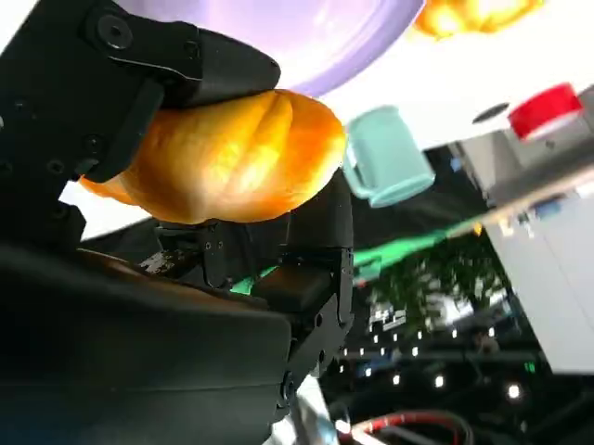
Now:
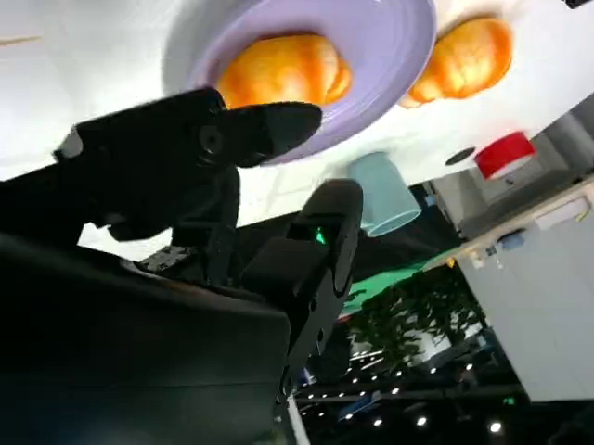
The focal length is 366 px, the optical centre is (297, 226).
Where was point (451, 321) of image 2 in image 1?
[475, 287]
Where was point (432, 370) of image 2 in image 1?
[454, 334]
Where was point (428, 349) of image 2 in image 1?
[450, 314]
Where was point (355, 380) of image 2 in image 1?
[376, 339]
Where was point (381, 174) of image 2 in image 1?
[390, 133]
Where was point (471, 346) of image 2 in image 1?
[496, 311]
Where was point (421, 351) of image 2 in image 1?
[443, 316]
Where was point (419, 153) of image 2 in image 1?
[439, 108]
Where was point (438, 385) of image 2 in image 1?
[458, 347]
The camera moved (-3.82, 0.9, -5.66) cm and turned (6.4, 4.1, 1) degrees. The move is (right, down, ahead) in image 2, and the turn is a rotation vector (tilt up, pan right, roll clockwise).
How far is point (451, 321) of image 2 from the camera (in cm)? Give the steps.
Same point in image 1: (475, 287)
Lens distortion: small
Without the rotation = (475, 287) rotated by (-6.4, -4.1, -1) degrees = (449, 324)
Parallax in y = 324 − 321 = 3 px, too small to triangulate
Depth ≈ 319.3 cm
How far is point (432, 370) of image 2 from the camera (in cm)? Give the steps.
Same point in image 1: (454, 334)
Lens distortion: small
Without the rotation = (454, 334) rotated by (-6.4, -4.1, -1) degrees = (432, 374)
Parallax in y = 374 − 370 = 4 px, too small to triangulate
Depth ≈ 370.0 cm
